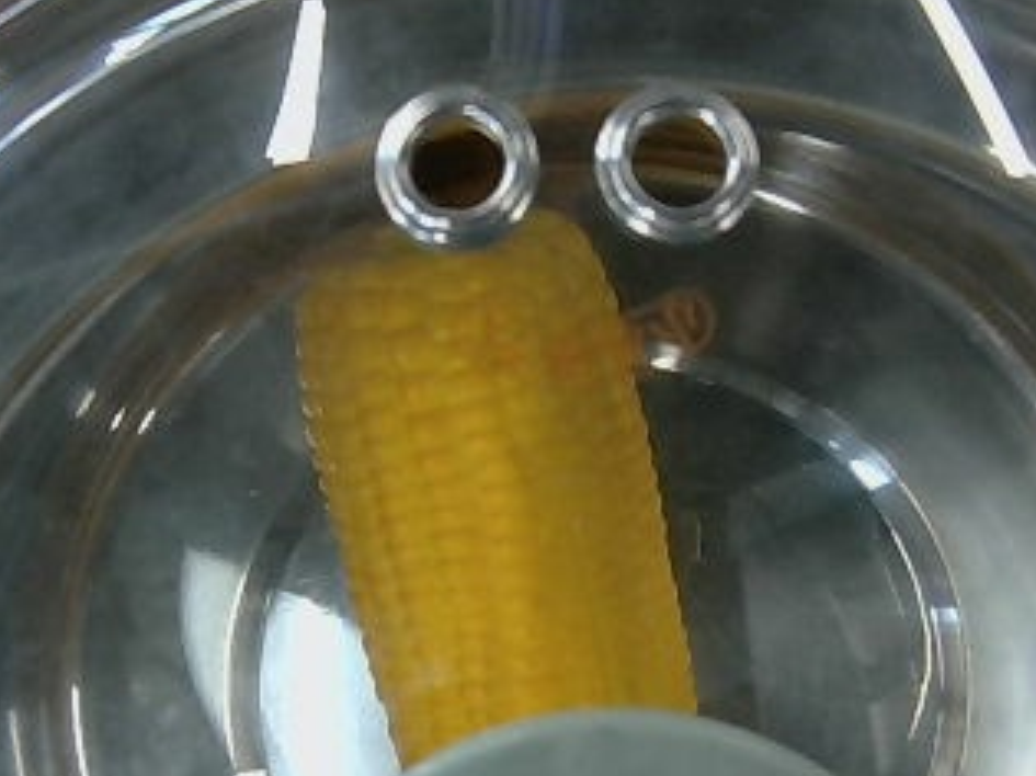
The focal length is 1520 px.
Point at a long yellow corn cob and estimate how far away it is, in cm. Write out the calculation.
Position in the image: (481, 455)
Edges: (331, 509), (648, 448)
Size in pixels = √((648 − 331)² + (509 − 448)²) = 323 px
Physical size ≈ 4.9 cm
Depth = focal length × physical size ÷ size in pixels = 1520 × 4.9 ÷ 323 = 23.1 cm
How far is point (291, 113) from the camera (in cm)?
18.2
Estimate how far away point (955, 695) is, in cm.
27.7
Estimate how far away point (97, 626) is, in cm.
23.9
